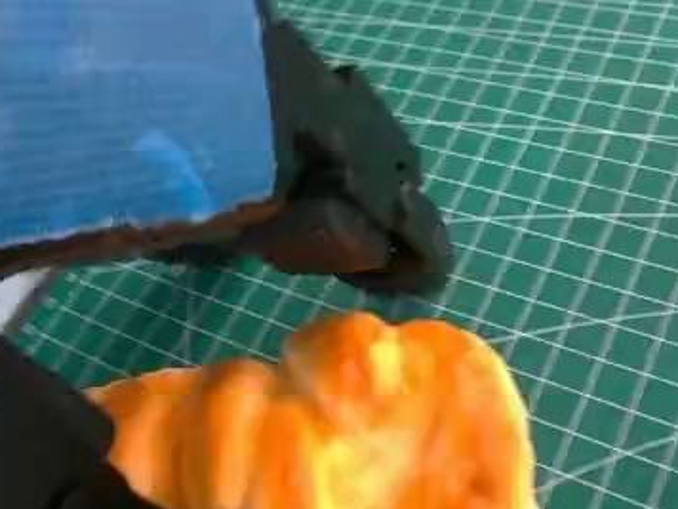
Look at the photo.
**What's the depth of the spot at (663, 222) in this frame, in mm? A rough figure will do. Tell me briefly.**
I'd estimate 173 mm.

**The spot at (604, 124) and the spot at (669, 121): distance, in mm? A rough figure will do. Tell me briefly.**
roughly 14 mm

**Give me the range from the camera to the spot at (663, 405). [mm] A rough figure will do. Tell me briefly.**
Maybe 149 mm.

